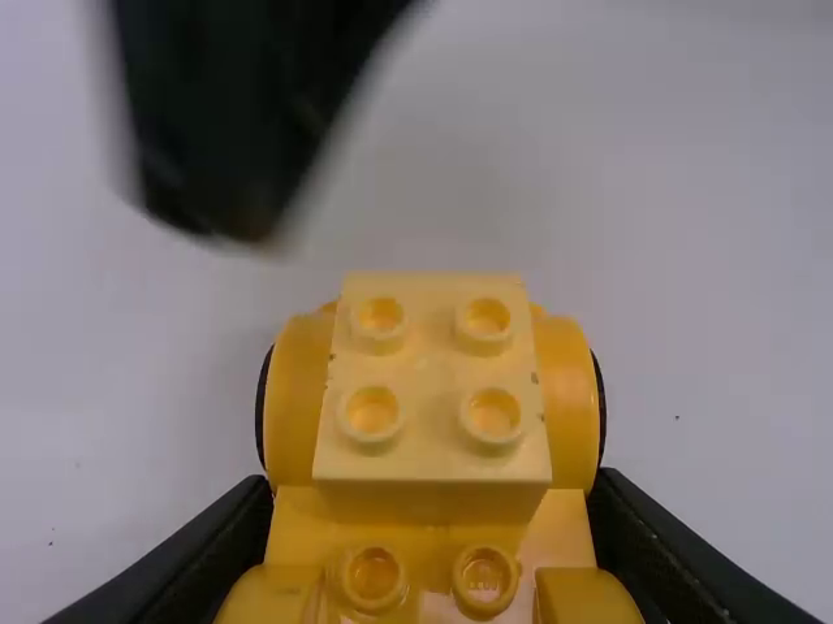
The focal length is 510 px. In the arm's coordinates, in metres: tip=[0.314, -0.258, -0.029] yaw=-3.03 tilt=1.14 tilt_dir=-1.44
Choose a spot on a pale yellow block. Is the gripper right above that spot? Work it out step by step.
Pale yellow block: pixel (430, 391)
Where the gripper would land: (430, 501)
Offset right in the picture ~ 0.002 m
Offset up in the picture ~ 0.003 m
Picture right, in the arm's axes = (cos(yaw), sin(yaw)) = (cos(-3.03), sin(-3.03)) = (-0.994, -0.111)
Picture up, in the arm's axes = (-sin(yaw), cos(yaw)) = (0.111, -0.994)
Move = offset right * picture right + offset up * picture up = 0.002 * (-0.994, -0.111) + 0.003 * (0.111, -0.994) = (-0.002, -0.003) m
Target = tip + move = (0.314, -0.258) + (-0.002, -0.003) = (0.312, -0.261) m
Length of the move = sqrt((-0.002)**2 + (-0.003)**2) = 0.004 m
Lined up (within 0.02 m)? 0.004 < 0.02, so yes
